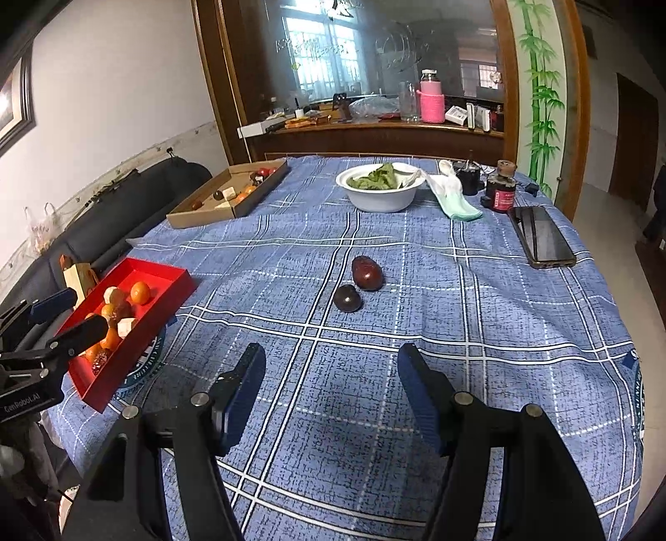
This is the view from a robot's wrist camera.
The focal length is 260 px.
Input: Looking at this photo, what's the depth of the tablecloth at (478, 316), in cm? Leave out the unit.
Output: 22
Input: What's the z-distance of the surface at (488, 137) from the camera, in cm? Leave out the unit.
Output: 57
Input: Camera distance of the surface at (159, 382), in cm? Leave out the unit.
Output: 21
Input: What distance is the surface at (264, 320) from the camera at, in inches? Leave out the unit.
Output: 10
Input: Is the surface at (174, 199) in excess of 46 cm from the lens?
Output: yes
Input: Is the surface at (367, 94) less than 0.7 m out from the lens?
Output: no
